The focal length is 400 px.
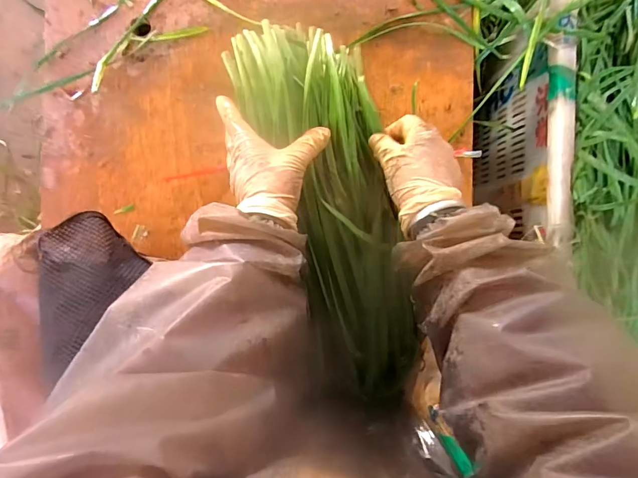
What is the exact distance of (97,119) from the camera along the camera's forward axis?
1.542 ft

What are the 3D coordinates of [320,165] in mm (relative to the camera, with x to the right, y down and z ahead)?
(2, -77, 419)

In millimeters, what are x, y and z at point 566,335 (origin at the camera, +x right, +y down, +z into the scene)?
(179, 70, 291)

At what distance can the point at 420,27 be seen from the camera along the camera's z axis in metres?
0.510

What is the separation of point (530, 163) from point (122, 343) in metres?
0.557

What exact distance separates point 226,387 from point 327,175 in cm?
23.3

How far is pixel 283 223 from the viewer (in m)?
0.356

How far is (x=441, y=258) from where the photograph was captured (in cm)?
32.9

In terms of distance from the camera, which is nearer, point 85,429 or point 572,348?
point 85,429

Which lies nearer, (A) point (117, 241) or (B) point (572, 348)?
(B) point (572, 348)

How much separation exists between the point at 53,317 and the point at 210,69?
0.324 metres

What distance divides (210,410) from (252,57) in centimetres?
32.9

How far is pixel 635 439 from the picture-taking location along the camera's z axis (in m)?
0.222

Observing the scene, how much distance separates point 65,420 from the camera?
0.776 ft

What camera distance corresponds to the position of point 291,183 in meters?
0.368

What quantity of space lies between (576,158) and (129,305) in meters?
0.516

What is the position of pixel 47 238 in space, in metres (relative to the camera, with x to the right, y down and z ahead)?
(-0.234, -0.001, 0.346)

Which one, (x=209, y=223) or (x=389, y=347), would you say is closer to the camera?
(x=209, y=223)

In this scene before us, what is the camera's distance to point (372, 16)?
506 mm

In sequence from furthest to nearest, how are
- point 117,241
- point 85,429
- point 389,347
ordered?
point 389,347
point 117,241
point 85,429

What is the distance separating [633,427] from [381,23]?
1.578 ft

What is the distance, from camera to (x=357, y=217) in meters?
0.440

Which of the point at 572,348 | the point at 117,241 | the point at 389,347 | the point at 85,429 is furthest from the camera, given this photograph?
the point at 389,347
